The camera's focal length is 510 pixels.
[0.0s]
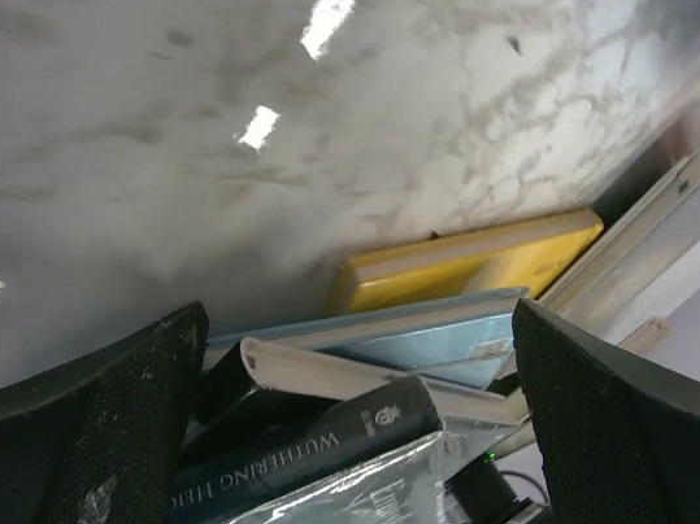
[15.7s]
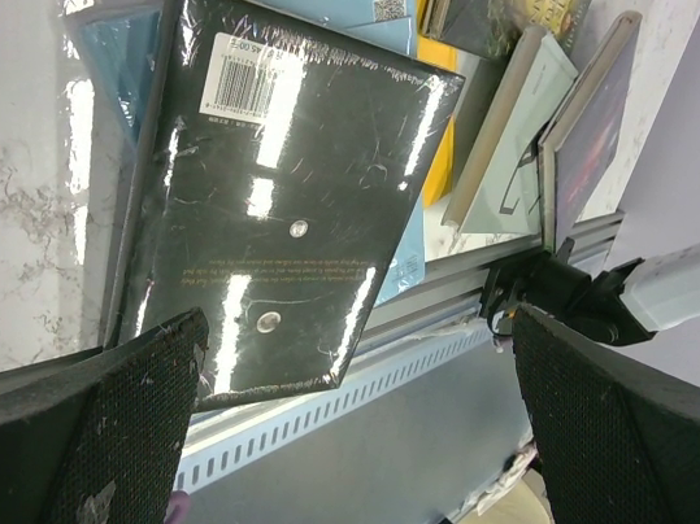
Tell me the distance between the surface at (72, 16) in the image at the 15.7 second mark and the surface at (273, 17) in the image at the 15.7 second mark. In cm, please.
The direct distance between the surface at (72, 16) in the image at the 15.7 second mark and the surface at (273, 17) in the image at the 15.7 second mark works out to 7.5 cm.
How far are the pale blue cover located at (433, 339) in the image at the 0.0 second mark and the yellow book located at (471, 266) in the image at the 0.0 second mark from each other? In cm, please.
The 3D distance between the pale blue cover located at (433, 339) in the image at the 0.0 second mark and the yellow book located at (471, 266) in the image at the 0.0 second mark comes to 3.6 cm.
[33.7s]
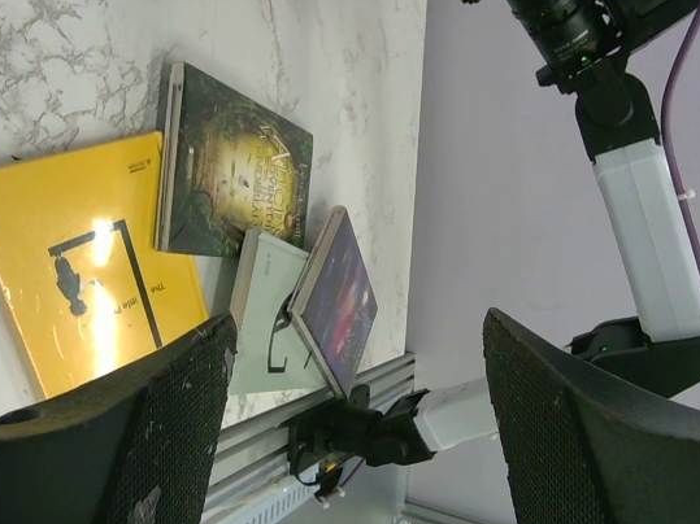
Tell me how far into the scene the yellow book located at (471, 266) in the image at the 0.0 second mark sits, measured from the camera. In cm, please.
From the lens, the yellow book located at (471, 266) in the image at the 0.0 second mark is about 19.7 cm away.
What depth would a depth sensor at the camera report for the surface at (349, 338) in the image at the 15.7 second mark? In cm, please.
Seen from the camera, the surface at (349, 338) in the image at the 15.7 second mark lies at a depth of 32.7 cm.
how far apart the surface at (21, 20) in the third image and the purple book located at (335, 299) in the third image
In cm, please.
In the real scene, the surface at (21, 20) in the third image and the purple book located at (335, 299) in the third image are separated by 39.2 cm, point to point.
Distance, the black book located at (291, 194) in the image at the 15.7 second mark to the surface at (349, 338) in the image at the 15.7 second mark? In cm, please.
The surface at (349, 338) in the image at the 15.7 second mark lies at a distance from the black book located at (291, 194) in the image at the 15.7 second mark of about 11.9 cm.
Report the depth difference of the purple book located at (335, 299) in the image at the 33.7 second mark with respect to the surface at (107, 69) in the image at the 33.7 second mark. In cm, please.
The camera's distance to the purple book located at (335, 299) in the image at the 33.7 second mark is greater than its distance to the surface at (107, 69) in the image at the 33.7 second mark by 22.7 cm.
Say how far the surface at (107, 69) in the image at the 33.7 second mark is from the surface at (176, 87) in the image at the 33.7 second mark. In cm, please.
The estimated distance from the surface at (176, 87) in the image at the 33.7 second mark to the surface at (107, 69) in the image at the 33.7 second mark is 4.9 cm.
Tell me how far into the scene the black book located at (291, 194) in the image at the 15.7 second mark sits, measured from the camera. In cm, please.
The black book located at (291, 194) in the image at the 15.7 second mark is at a depth of 24.4 cm.
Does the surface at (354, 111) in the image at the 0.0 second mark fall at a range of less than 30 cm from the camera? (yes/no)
Yes.
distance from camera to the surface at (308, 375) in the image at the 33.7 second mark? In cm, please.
Measured from the camera, the surface at (308, 375) in the image at the 33.7 second mark is 59.9 cm away.
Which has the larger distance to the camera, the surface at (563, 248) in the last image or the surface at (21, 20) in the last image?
Measured from the camera, the farther of the surface at (563, 248) in the last image and the surface at (21, 20) in the last image is the surface at (563, 248) in the last image.
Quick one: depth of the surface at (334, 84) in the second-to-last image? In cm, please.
Measured from the camera, the surface at (334, 84) in the second-to-last image is 22.5 cm away.
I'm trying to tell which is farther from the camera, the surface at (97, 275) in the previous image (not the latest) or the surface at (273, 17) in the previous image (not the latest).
Between the surface at (97, 275) in the previous image (not the latest) and the surface at (273, 17) in the previous image (not the latest), the object deeper in the scene is the surface at (97, 275) in the previous image (not the latest).
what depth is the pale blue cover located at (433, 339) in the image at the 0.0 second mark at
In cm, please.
The image puts the pale blue cover located at (433, 339) in the image at the 0.0 second mark at a depth of 17.9 cm.
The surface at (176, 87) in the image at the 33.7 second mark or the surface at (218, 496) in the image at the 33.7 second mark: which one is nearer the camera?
Looking at the surface at (176, 87) in the image at the 33.7 second mark and the surface at (218, 496) in the image at the 33.7 second mark, what sits nearer the lens is the surface at (176, 87) in the image at the 33.7 second mark.
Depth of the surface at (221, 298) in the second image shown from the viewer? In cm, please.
The surface at (221, 298) in the second image shown sits 25.5 cm from the camera.
